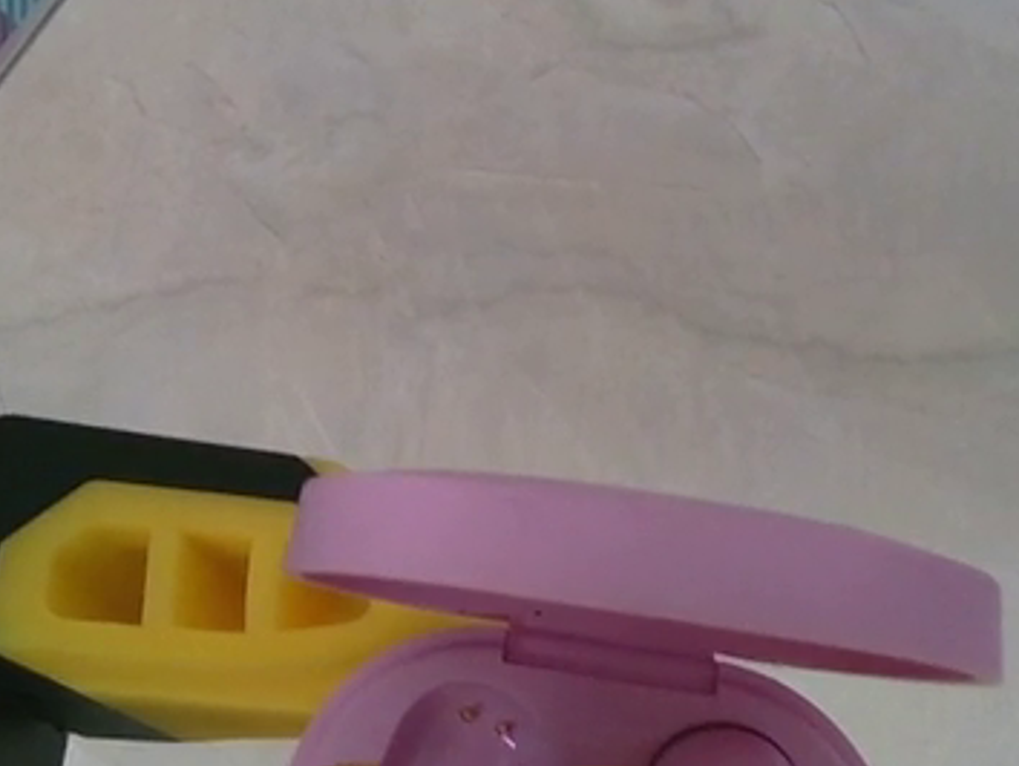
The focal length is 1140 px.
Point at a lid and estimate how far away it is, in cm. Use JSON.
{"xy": [634, 568], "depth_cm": 7.9}
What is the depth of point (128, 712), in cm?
13.5
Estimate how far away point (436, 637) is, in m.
0.113
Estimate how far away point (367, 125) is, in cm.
47.3
